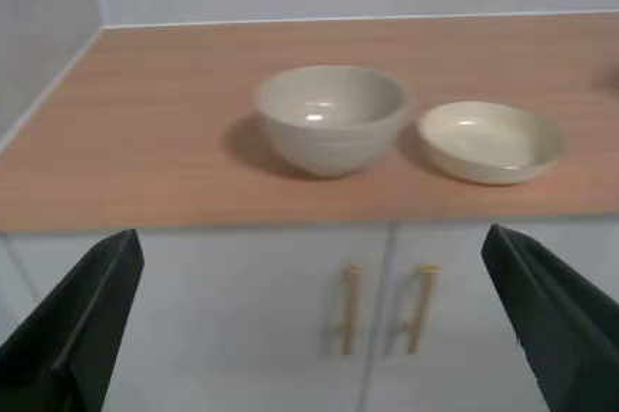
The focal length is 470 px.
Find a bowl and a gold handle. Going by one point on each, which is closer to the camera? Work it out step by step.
Bowl: at (331, 108), depth ≈ 49.1 cm
Gold handle: at (414, 326), depth ≈ 55.5 cm
Compare the depths: 49.1 < 55.5
Closer to the camera: bowl
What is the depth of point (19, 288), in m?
0.492
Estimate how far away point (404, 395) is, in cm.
69.2
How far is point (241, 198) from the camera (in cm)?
41.6
